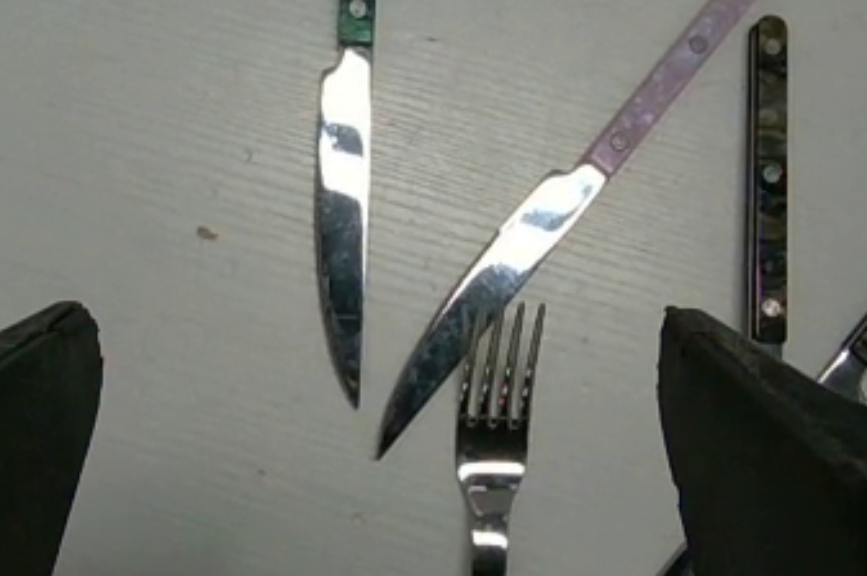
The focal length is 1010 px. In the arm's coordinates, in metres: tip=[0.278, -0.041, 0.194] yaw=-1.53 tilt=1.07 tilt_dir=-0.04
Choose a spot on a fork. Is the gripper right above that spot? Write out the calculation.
Fork: at (490, 464)
Spot straight below the gripper: (321, 364)
Gap right in the picture ~ 0.055 m
Gap up in the picture ~ -0.032 m
Picture right, in the arm's axes = (cos(yaw), sin(yaw)) = (cos(-1.53), sin(-1.53)) = (0.041, -0.999)
Picture up, in the arm's axes = (-sin(yaw), cos(yaw)) = (0.999, 0.041)
Move = gap right * picture right + gap up * picture up = 0.055 * (0.041, -0.999) + (-0.032) * (0.999, 0.041) = (-0.030, -0.056) m
Goal = tip + move = (0.278, -0.041) + (-0.030, -0.056) = (0.248, -0.097) m
Length of the move = sqrt((-0.030)**2 + (-0.056)**2) = 0.064 m
Lined up (within 0.02 m)? 0.064 >= 0.02, so no
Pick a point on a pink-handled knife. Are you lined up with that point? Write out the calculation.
Pink-handled knife: at (569, 207)
Spot straight below the gripper: (321, 364)
Gap right in the picture ~ 0.083 m
Gap up in the picture ~ 0.054 m
Picture right, in the arm's axes = (cos(yaw), sin(yaw)) = (cos(-1.53), sin(-1.53)) = (0.041, -0.999)
Picture up, in the arm's axes = (-sin(yaw), cos(yaw)) = (0.999, 0.041)
Move = gap right * picture right + gap up * picture up = 0.083 * (0.041, -0.999) + 0.054 * (0.999, 0.041) = (0.057, -0.081) m
Goal = tip + move = (0.278, -0.041) + (0.057, -0.081) = (0.335, -0.122) m
Length of the move = sqrt(0.057**2 + (-0.081)**2) = 0.099 m
Lined up (within 0.02 m)? 0.099 >= 0.02, so no
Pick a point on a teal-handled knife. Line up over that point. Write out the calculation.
Teal-handled knife: at (348, 155)
Spot straight below the gripper: (321, 364)
Gap right in the picture ~ 0.008 m
Gap up in the picture ~ 0.070 m
Picture right, in the arm's axes = (cos(yaw), sin(yaw)) = (cos(-1.53), sin(-1.53)) = (0.041, -0.999)
Picture up, in the arm's axes = (-sin(yaw), cos(yaw)) = (0.999, 0.041)
Move = gap right * picture right + gap up * picture up = 0.008 * (0.041, -0.999) + 0.070 * (0.999, 0.041) = (0.070, -0.005) m
Goal = tip + move = (0.278, -0.041) + (0.070, -0.005) = (0.348, -0.046) m
Length of the move = sqrt(0.070**2 + (-0.005)**2) = 0.070 m
Already lined up (within 0.02 m)? 0.070 >= 0.02, so no
